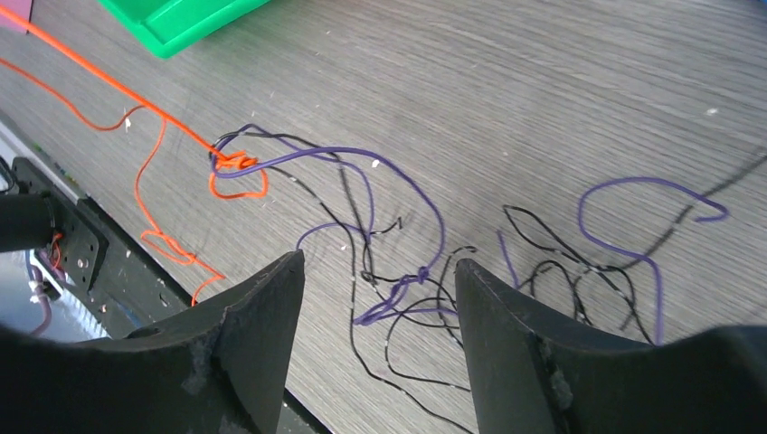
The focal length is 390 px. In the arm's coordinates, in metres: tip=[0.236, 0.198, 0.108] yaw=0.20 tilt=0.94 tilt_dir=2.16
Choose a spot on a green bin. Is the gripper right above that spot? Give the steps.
Green bin: pixel (168, 23)
Going straight down, the gripper lands at: (455, 241)
Offset right in the image ≈ -0.198 m
Offset up in the image ≈ 0.152 m
Image right, in the arm's axes = (cos(yaw), sin(yaw)) = (cos(0.20), sin(0.20)) = (0.980, 0.199)
Image up, in the arm's axes = (-sin(yaw), cos(yaw)) = (-0.199, 0.980)
Move = offset right × image right + offset up × image up = -0.198 × (0.980, 0.199) + 0.152 × (-0.199, 0.980) = (-0.224, 0.110) m
Target = tip + move = (0.236, 0.198) + (-0.224, 0.110) = (0.012, 0.308) m
Distance to move = √((-0.224)² + 0.110²) = 0.250 m
Lined up (within 0.02 m)? 0.250 ≥ 0.02, so no
